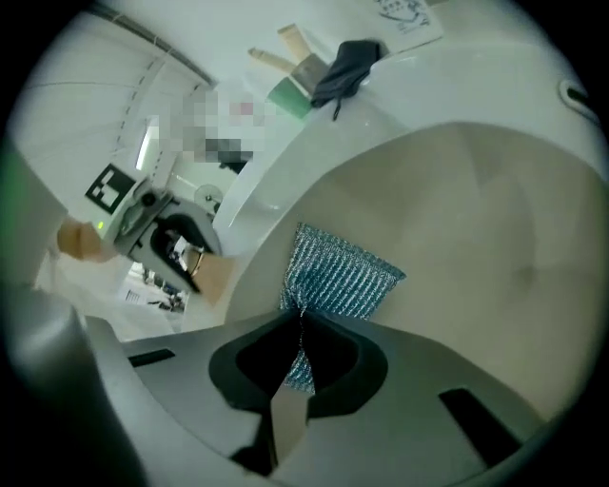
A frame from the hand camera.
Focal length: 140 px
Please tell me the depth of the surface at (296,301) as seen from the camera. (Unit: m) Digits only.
0.12
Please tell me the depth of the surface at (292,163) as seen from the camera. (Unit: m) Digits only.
0.23
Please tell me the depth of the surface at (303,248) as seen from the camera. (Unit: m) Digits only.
0.13
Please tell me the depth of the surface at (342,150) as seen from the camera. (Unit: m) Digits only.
0.21
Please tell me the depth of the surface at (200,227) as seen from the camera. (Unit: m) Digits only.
0.15
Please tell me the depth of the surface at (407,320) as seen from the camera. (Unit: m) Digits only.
0.10
